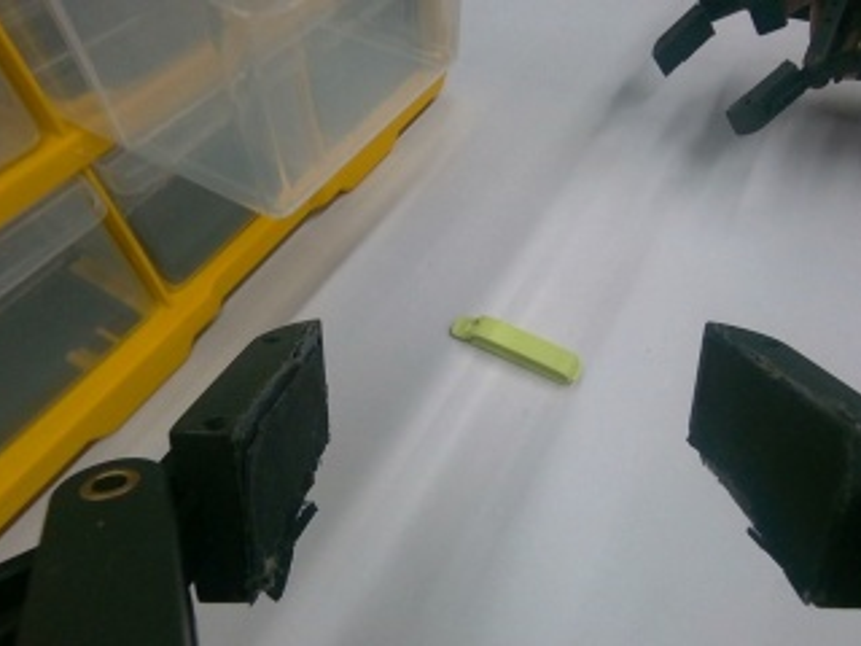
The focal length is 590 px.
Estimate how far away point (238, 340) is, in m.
0.302
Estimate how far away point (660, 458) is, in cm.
26.5
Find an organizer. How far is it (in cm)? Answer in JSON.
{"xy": [68, 262], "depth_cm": 23.2}
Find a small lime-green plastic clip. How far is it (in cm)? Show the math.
Position in the image: (493, 335)
Endpoints: (457, 320), (578, 372)
Apparent size = sqrt((578 - 457)^2 + (372 - 320)^2) = 132 px
Physical size ≈ 6.7 cm
Depth = focal length * physical size / apparent size = 590 * 6.7 / 132 = 29.9 cm
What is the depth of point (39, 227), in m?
0.207
